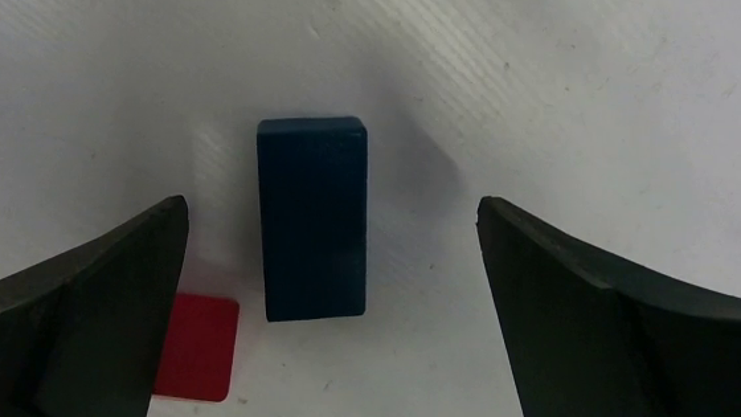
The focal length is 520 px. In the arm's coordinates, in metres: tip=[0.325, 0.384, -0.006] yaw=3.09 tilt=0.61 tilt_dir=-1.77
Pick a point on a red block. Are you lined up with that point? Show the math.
Red block: at (195, 370)
Going straight down, the gripper lands at: (337, 196)
Error right in the picture ≈ -0.043 m
Error up in the picture ≈ -0.048 m
Picture right, in the arm's axes = (cos(yaw), sin(yaw)) = (cos(3.09), sin(3.09)) = (-0.999, 0.052)
Picture up, in the arm's axes = (-sin(yaw), cos(yaw)) = (-0.052, -0.999)
Move = error right × picture right + error up × picture up = -0.043 × (-0.999, 0.052) + (-0.048) × (-0.052, -0.999) = (0.045, 0.046) m
Target = tip + move = (0.325, 0.384) + (0.045, 0.046) = (0.370, 0.430) m
Distance to move = √(0.045² + 0.046²) = 0.064 m
Lined up (within 0.02 m)? 0.064 ≥ 0.02, so no
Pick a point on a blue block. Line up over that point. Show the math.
Blue block: at (312, 159)
Going straight down, the gripper lands at: (337, 196)
Error right in the picture ≈ -0.008 m
Error up in the picture ≈ 0.016 m
Picture right, in the arm's axes = (cos(yaw), sin(yaw)) = (cos(3.09), sin(3.09)) = (-0.999, 0.052)
Picture up, in the arm's axes = (-sin(yaw), cos(yaw)) = (-0.052, -0.999)
Move = error right × picture right + error up × picture up = -0.008 × (-0.999, 0.052) + 0.016 × (-0.052, -0.999) = (0.007, -0.016) m
Target = tip + move = (0.325, 0.384) + (0.007, -0.016) = (0.332, 0.368) m
Distance to move = √(0.007² + (-0.016)²) = 0.017 m
Lined up to begin with (within 0.02 m)? 0.017 < 0.02, so yes
